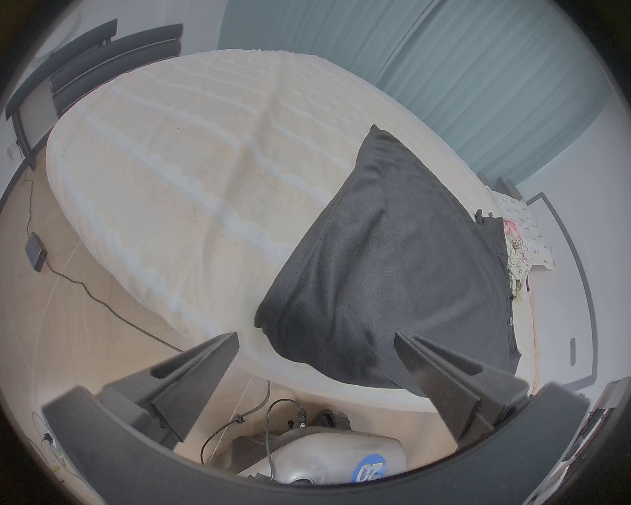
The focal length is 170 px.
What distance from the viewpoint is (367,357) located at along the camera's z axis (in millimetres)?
120

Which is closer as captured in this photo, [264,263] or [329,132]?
[264,263]

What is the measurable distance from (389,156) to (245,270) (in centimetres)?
29.6

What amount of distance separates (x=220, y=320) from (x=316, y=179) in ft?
0.53

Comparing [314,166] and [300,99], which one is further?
[300,99]

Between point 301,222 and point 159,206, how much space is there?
0.391ft

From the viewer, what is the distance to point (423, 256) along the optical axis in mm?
189

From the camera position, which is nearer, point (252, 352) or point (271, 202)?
point (252, 352)

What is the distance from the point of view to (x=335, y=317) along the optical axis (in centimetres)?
12.2

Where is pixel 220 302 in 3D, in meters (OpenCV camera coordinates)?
(-0.062, 0.033, 0.101)

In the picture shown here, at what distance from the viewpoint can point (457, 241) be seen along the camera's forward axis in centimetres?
24.7

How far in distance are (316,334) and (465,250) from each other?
12.32 inches

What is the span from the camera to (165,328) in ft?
1.20

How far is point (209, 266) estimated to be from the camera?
0.10m

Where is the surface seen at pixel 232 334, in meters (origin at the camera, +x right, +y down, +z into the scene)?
(-0.046, 0.046, 0.085)

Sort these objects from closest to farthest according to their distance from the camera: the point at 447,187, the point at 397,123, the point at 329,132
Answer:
the point at 329,132 < the point at 447,187 < the point at 397,123

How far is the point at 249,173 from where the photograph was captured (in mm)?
142

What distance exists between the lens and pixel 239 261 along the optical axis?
113 mm

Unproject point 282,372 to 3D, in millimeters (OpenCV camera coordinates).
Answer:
(-23, 84, 103)

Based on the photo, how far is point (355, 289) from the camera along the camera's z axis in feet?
0.45

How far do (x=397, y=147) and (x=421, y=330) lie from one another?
0.34 m

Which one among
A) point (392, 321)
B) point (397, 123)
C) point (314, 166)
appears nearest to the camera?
point (392, 321)

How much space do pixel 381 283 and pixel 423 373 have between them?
0.305 feet
